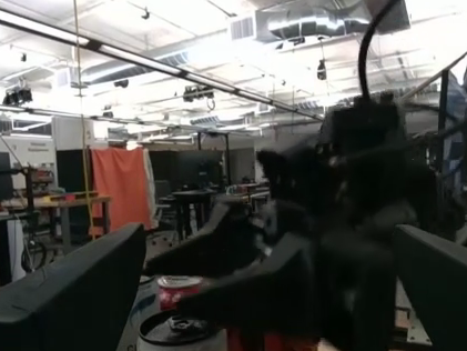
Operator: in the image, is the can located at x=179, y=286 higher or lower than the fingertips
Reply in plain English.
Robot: In the image, the can located at x=179, y=286 appears lower than the fingertips.
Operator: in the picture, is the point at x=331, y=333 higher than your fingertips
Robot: No.
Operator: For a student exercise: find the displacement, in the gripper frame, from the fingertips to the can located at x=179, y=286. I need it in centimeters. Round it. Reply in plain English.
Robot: 8 cm left, 20 cm down and 24 cm forward to reach the can located at x=179, y=286.
